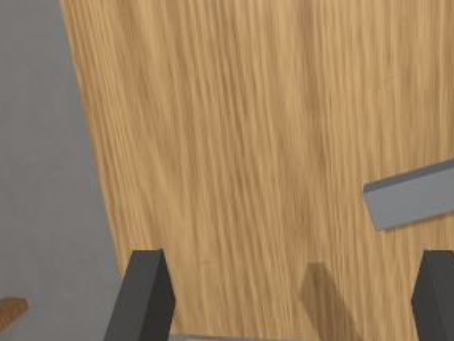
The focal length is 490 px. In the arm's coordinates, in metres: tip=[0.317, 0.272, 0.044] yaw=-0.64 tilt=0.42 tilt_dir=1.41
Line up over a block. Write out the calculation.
Block: pixel (432, 190)
Going straight down, the gripper lands at: (335, 171)
Offset right in the image ≈ 0.041 m
Offset up in the image ≈ -0.001 m
Image right, in the arm's axes = (cos(yaw), sin(yaw)) = (cos(-0.64), sin(-0.64)) = (0.802, -0.597)
Image up, in the arm's axes = (-sin(yaw), cos(yaw)) = (0.597, 0.802)
Move = offset right × image right + offset up × image up = 0.041 × (0.802, -0.597) + (-0.001) × (0.597, 0.802) = (0.032, -0.025) m
New position = tip + move = (0.317, 0.272) + (0.032, -0.025) = (0.349, 0.247) m
Length of the move = √(0.032² + (-0.025)²) = 0.041 m
Lined up to begin with (within 0.02 m)? 0.041 ≥ 0.02, so no
